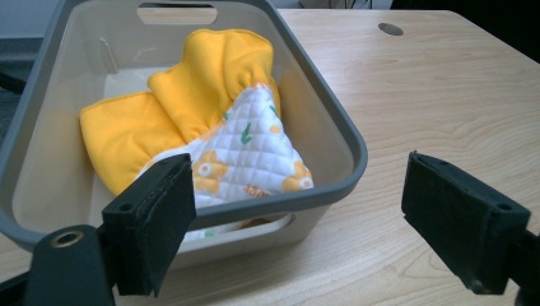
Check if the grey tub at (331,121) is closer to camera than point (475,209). No
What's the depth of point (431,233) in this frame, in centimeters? 8.3 centimeters
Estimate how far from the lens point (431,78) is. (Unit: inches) 16.6 inches
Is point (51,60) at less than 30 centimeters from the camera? Yes
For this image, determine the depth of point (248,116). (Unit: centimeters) 19.1 centimeters
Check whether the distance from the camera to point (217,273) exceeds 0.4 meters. No
